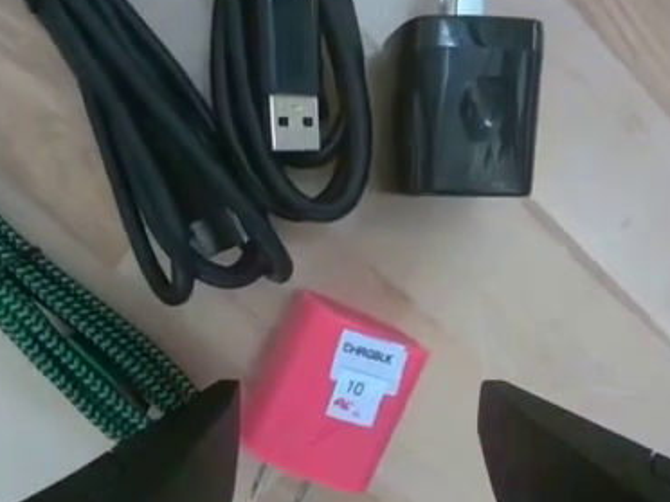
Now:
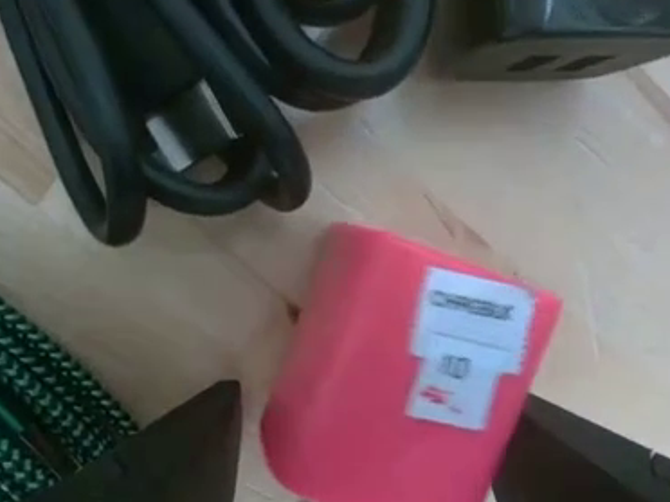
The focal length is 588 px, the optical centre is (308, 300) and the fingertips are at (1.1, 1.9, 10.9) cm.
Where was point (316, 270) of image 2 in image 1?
[292, 314]
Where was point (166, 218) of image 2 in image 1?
[205, 290]
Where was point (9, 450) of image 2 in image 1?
[110, 392]
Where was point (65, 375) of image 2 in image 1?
[146, 351]
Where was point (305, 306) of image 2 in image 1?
[275, 340]
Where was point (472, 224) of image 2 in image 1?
[401, 286]
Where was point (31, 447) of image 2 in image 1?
[122, 391]
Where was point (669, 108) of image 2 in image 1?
[540, 214]
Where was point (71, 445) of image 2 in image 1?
[150, 395]
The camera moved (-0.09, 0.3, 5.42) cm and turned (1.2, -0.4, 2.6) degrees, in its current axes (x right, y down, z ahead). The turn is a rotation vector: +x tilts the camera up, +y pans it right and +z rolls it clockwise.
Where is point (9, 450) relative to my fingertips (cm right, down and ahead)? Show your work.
Same point in image 1: (110, 392)
Lens distortion: small
Corrected for the turn = (110, 392) rotated by (-1.2, 0.4, -2.6) degrees = (119, 413)
Disparity in x = 119 - 9 = 110 px
Pixels from centre = 119 - 308 = -189 px
Depth = (focal length * move right - pixels from centre * move ahead) / disparity = (588 * (-0.09) - (-189) * 5.42) / 110 = (-52.92 - (-1024.38)) / 110 = 971.46 / 110 = 8.8 cm
Right of the camera = (x - centre x) * depth / focal length = (9 - 308) * 8.8 / 588 = -4.5 cm
Down from the camera = (y - centre y) * depth / focal length = (450 - 300) * 8.8 / 588 = 2.2 cm
From the fingertips = (right, down, depth) - fingertips = (-4.5, 2.2, 8.8) - (1.1, 1.9, 10.9) = (-5.6, 0.3, -2.1) cm
Would closing now pinch that exact spot? no
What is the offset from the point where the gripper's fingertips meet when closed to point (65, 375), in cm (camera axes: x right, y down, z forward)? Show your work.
Same point in image 1: (146, 351)
Lens distortion: small
Corrected for the turn = (146, 351) rotated by (-1.2, 0.4, -2.6) degrees = (153, 371)
Disparity in x = 153 - 65 = 88 px
Pixels from centre = 153 - 308 = -155 px
Depth = (focal length * move right - pixels from centre * move ahead) / disparity = (588 * (-0.09) - (-155) * 5.42) / 88 = (-52.92 - (-840.1)) / 88 = 787.18 / 88 = 8.9 cm
Right of the camera = (x - centre x) * depth / focal length = (65 - 308) * 8.9 / 588 = -3.7 cm
Down from the camera = (y - centre y) * depth / focal length = (375 - 300) * 8.9 / 588 = 1.1 cm
From the fingertips = (right, down, depth) - fingertips = (-3.7, 1.1, 8.9) - (1.1, 1.9, 10.9) = (-4.8, -0.8, -2.0) cm
Would closing now pinch that exact spot? maybe
